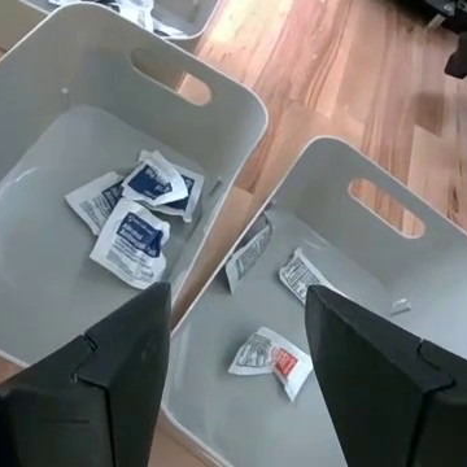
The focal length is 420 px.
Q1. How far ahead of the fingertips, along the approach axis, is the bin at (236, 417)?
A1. ~4.0 inches

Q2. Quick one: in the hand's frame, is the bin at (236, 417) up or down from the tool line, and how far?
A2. down: 5.1 inches

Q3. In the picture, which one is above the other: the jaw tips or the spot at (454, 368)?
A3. the jaw tips

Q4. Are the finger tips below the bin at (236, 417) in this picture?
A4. no

